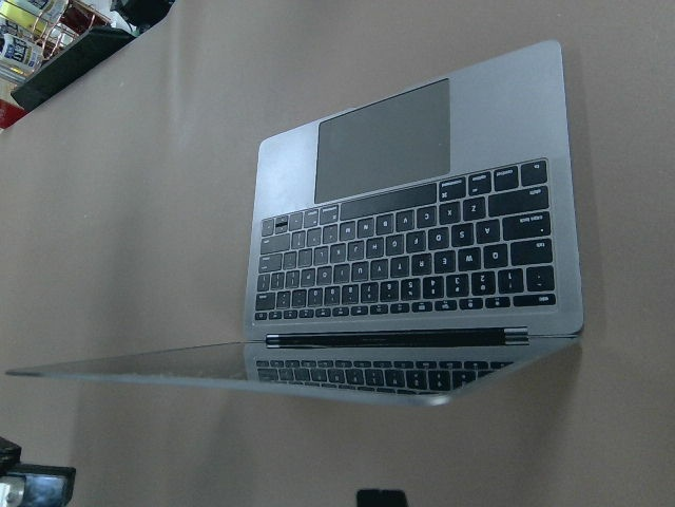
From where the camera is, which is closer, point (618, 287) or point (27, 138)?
point (618, 287)

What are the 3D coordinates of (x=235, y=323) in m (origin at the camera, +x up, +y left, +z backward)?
(-0.073, 0.105, -0.499)

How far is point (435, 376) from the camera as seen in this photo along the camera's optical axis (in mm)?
179

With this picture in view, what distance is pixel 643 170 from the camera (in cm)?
30.4

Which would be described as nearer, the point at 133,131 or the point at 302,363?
the point at 302,363

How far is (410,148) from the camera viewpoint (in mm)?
405

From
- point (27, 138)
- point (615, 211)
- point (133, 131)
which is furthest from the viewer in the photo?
point (27, 138)

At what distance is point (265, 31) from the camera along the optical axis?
0.581 m

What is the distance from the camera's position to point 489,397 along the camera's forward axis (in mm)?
330

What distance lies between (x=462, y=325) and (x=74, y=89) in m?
0.886

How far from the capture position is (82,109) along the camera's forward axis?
863mm

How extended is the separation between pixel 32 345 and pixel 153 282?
324 mm

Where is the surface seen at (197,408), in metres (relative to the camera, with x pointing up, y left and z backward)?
(-0.162, 0.146, -0.505)

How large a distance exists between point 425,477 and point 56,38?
3.825ft

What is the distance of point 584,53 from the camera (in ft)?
1.127

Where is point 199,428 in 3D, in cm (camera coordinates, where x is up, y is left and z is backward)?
(-17.9, 14.1, -49.5)

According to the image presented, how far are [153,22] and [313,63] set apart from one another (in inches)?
19.42

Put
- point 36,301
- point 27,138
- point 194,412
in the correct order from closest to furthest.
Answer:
point 194,412 → point 36,301 → point 27,138

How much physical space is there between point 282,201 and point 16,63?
0.882 metres

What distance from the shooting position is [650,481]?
0.879 feet

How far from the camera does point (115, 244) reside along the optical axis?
685 millimetres

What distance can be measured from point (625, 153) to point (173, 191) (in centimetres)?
50.5
